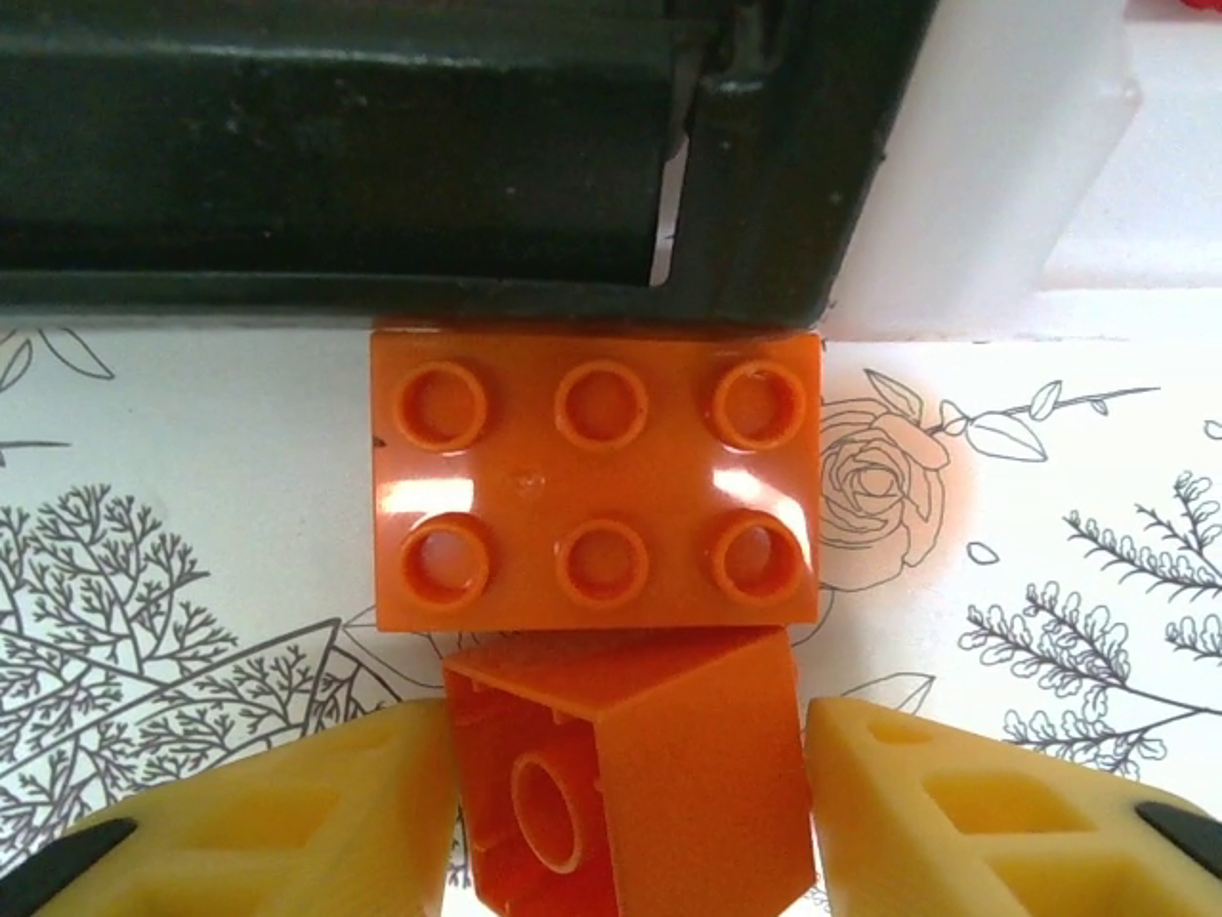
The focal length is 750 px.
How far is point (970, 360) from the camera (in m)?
0.101
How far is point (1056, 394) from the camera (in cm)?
10.1
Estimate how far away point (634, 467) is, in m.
0.078
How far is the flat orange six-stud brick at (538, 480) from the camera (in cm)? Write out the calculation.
Actual size ≈ 4.7 cm
Endpoints: (373, 480), (820, 480)
Size in pixels = 820 − 373 = 447 px
Depth = focal length × actual size / size in pixels = 750 × 4.7 / 447 = 7.9 cm
